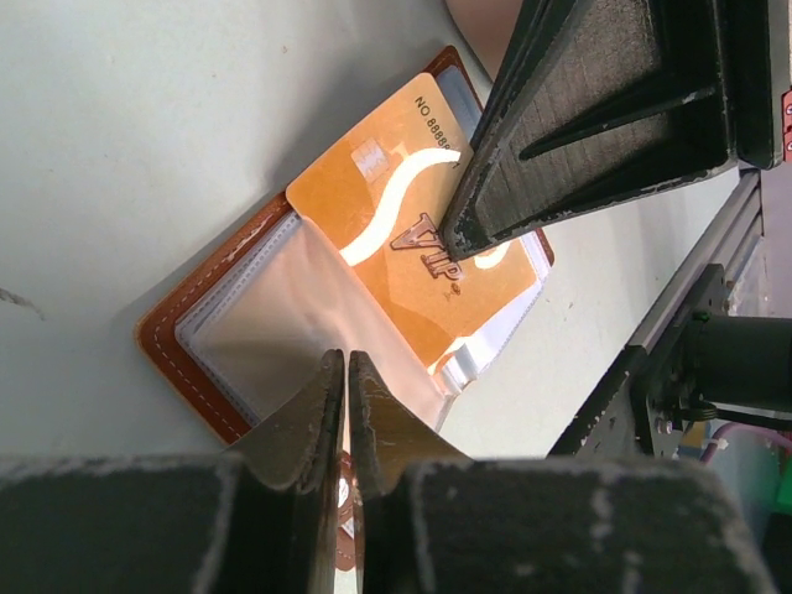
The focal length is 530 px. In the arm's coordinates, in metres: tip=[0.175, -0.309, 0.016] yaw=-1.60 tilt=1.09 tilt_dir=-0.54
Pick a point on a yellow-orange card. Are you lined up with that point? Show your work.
Yellow-orange card: pixel (374, 191)
Spot straight below the gripper: (316, 359)
Offset right in the image ≈ 0.010 m
Offset up in the image ≈ 0.049 m
Image right, in the arm's axes = (cos(yaw), sin(yaw)) = (cos(-1.60), sin(-1.60)) = (-0.029, -1.000)
Image up, in the arm's axes = (-sin(yaw), cos(yaw)) = (1.000, -0.029)
Move = offset right · image right + offset up · image up = 0.010 · (-0.029, -1.000) + 0.049 · (1.000, -0.029) = (0.049, -0.011) m
Goal = tip + move = (0.175, -0.309) + (0.049, -0.011) = (0.224, -0.320) m
Length of the move = √(0.049² + (-0.011)²) = 0.050 m
Lined up (within 0.02 m)? 0.050 ≥ 0.02, so no
